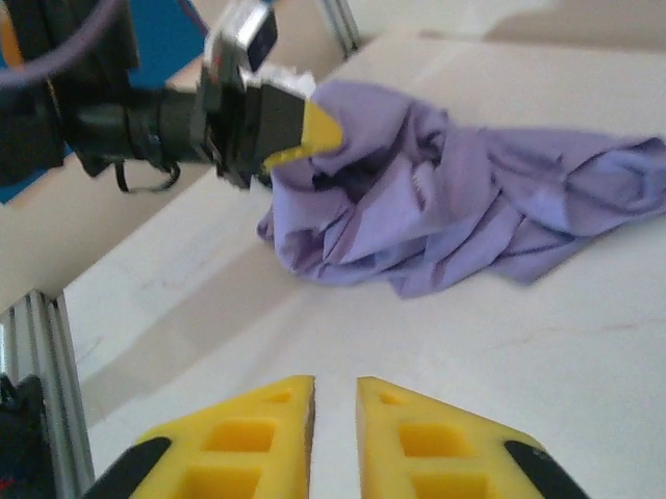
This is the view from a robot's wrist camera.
### What is the distance between the t-shirt near x=447, y=198 and the metal rail near x=36, y=364, measured point to point?
roughly 55.7 cm

### What's the range from the camera to the t-shirt near x=447, y=198?
roughly 34.0 cm

### Is the point at x=609, y=310 further back in the scene than the metal rail near x=36, y=364? True or false?
false

### How far into the scene is the point at x=405, y=321, counting from the camera?
roughly 34.8 cm

### distance from camera to the point at x=607, y=185?
roughly 33.5 cm

